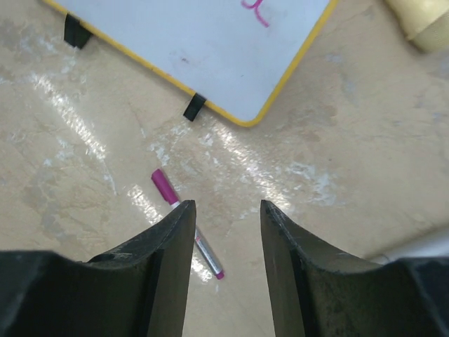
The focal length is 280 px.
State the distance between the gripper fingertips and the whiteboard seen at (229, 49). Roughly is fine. 7 inches
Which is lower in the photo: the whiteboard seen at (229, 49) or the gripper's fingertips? the gripper's fingertips
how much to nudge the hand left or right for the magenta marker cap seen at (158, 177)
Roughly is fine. 3 inches to the left
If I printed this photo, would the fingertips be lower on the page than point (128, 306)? no
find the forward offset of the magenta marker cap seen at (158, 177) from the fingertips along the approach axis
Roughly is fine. 4 inches
